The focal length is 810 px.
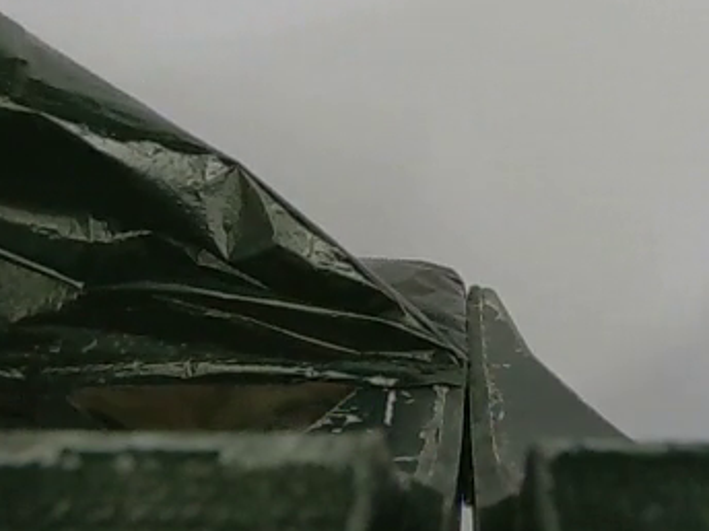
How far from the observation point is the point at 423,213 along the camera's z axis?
1.478 ft

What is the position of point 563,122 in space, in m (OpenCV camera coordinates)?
(0.109, -0.075, 0.409)

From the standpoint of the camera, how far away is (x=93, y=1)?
42.3 cm

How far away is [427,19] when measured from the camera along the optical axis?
1.297 feet

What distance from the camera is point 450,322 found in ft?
0.413

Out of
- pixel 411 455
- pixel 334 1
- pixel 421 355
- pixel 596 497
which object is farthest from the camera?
pixel 334 1

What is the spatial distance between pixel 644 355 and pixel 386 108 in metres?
0.214

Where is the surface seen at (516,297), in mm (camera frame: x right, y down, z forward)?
(95, 19, 467)

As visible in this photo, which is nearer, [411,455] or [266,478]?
[266,478]

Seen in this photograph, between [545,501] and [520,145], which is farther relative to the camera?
[520,145]

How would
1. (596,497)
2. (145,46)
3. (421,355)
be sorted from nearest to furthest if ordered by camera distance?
(596,497) < (421,355) < (145,46)

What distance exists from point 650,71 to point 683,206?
0.081 meters

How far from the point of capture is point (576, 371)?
48.6cm

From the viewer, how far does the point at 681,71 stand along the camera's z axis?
1.259 feet

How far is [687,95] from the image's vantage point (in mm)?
390

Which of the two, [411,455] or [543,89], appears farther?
[543,89]

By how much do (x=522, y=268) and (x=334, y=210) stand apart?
0.111m

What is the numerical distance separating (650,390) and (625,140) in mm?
167

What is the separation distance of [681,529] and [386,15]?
39.1 cm

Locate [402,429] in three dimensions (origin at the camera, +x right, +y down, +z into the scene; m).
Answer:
(0.005, 0.017, 0.085)

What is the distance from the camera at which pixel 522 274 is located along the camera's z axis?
459 mm

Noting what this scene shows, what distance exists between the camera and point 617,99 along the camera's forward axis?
1.303 ft

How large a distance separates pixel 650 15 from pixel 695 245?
0.440 ft
